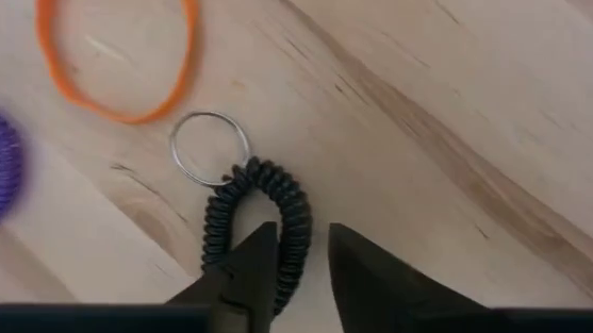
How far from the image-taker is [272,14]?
106 mm

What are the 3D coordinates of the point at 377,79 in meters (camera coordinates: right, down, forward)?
(0.024, -0.026, 0.104)

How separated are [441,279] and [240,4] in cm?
10.5

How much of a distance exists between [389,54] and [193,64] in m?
0.06

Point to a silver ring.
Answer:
[209,148]

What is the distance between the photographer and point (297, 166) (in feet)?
0.36

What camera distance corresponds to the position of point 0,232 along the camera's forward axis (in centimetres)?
12.9

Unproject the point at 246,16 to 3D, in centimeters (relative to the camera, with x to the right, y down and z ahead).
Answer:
(-1.6, -4.6, 10.7)

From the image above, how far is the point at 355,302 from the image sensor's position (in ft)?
0.27

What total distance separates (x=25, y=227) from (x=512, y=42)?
178 millimetres

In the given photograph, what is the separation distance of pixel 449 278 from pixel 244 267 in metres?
0.07

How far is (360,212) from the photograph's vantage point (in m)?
0.11

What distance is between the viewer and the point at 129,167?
0.388ft

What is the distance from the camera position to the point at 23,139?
12.2 cm

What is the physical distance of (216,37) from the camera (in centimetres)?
10.9
